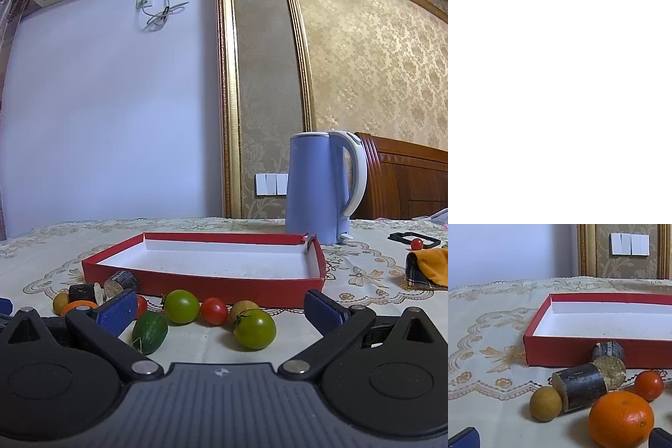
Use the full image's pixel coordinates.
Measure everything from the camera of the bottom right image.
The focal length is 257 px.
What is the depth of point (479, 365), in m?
0.280
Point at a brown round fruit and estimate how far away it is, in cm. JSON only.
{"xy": [545, 405], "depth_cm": 18.9}
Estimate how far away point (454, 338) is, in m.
0.357
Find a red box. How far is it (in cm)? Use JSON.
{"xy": [654, 353], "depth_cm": 24.8}
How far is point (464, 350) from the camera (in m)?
0.317
